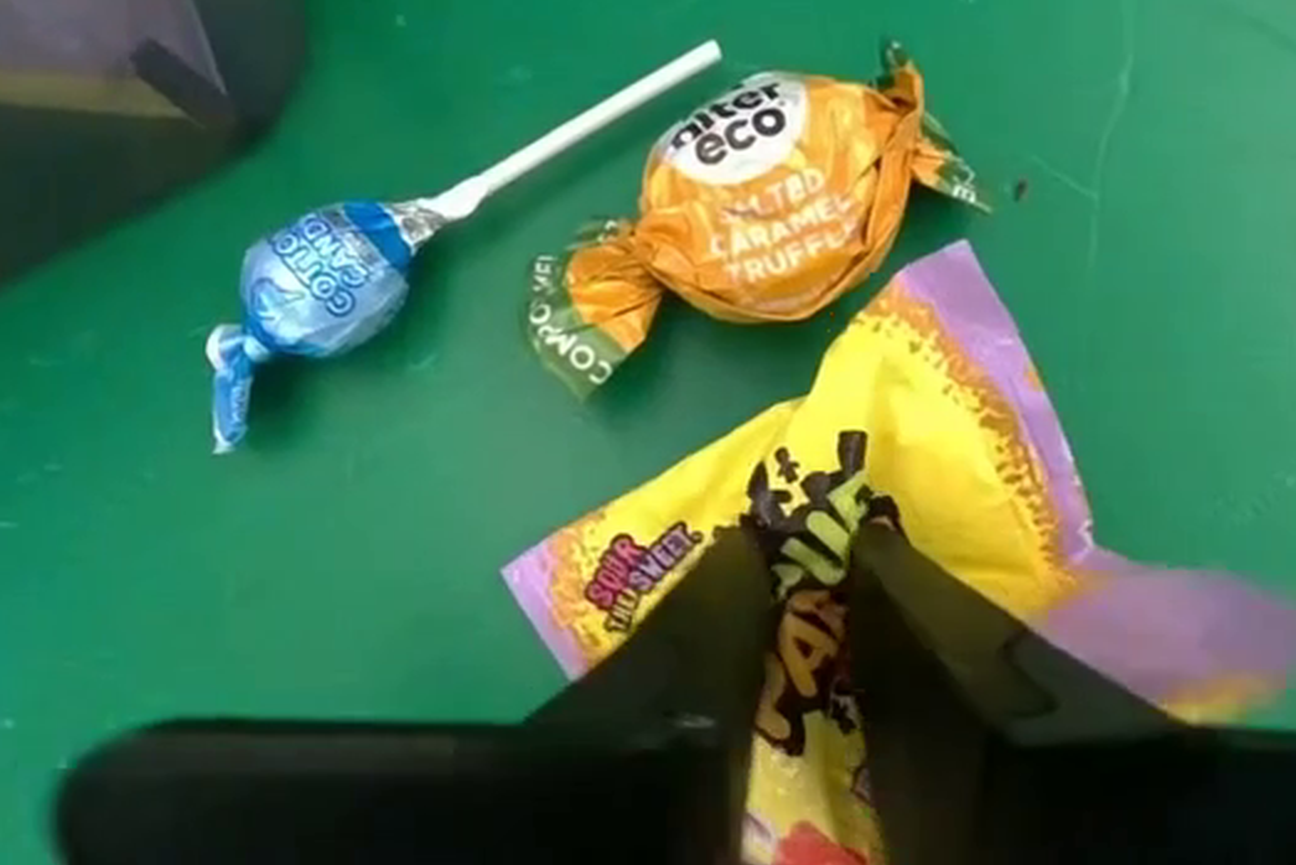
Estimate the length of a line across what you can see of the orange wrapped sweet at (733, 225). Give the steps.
Real span ~ 6.0 cm
Edge pixels: (540, 355), (923, 99)
Span in pixels = sqrt((923 - 540)**2 + (355 - 99)**2) = 461 px
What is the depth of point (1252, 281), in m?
0.113
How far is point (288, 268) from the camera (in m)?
0.105
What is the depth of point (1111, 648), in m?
0.099
